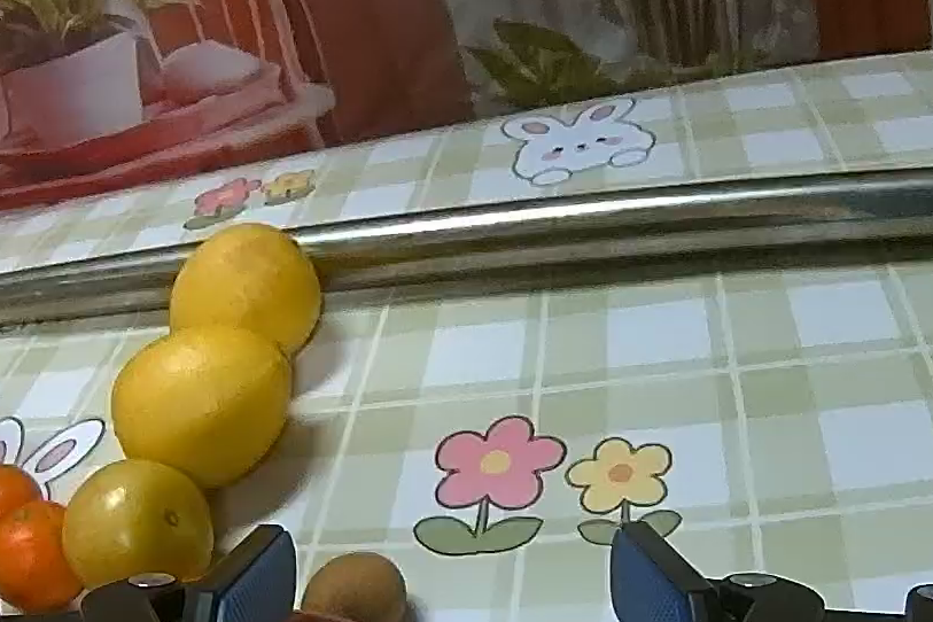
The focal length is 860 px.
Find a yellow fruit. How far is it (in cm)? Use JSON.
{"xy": [200, 404], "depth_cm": 26.3}
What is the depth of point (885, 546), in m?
0.202
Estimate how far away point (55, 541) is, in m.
0.253
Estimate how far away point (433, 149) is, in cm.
45.9
